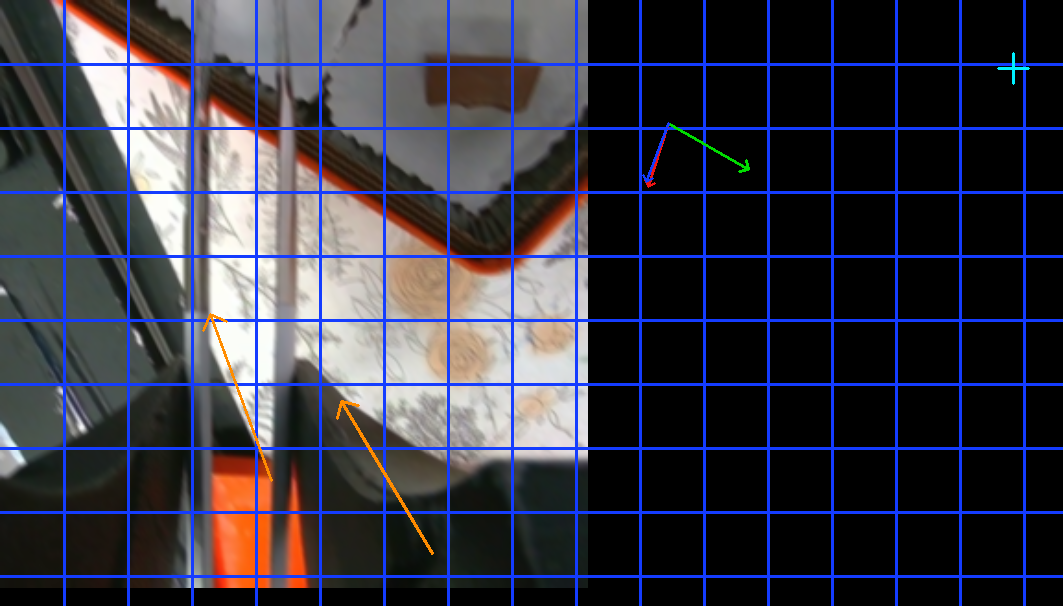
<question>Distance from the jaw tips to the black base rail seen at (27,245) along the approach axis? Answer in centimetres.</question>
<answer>about 11.5 cm</answer>
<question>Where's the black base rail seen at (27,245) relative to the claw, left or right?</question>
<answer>left</answer>
